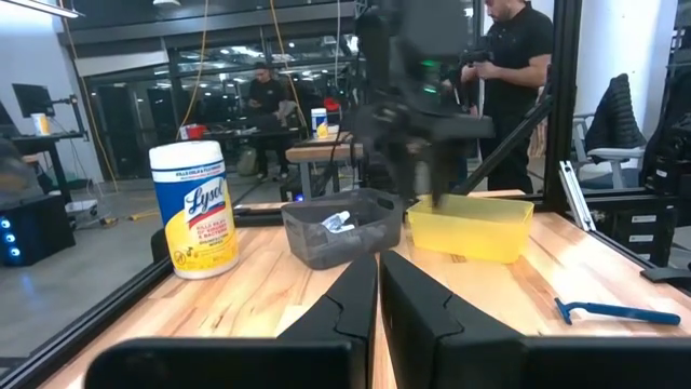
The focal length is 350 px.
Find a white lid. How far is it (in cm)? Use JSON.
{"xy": [184, 155], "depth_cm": 53.1}
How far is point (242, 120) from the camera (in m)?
4.65
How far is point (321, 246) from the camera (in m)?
0.56
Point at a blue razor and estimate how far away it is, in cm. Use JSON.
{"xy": [651, 317], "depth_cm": 37.4}
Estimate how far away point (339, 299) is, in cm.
7.1
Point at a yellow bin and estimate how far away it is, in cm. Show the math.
Location: (476, 228)
Endpoints: (409, 221), (528, 233)
Span in the image = sqrt((528 - 409)**2 + (233 - 221)**2) = 120 px
Real span ~ 18.7 cm
Depth = focal length * real span / span in the image = 350 * 18.7 / 120 = 54.5 cm
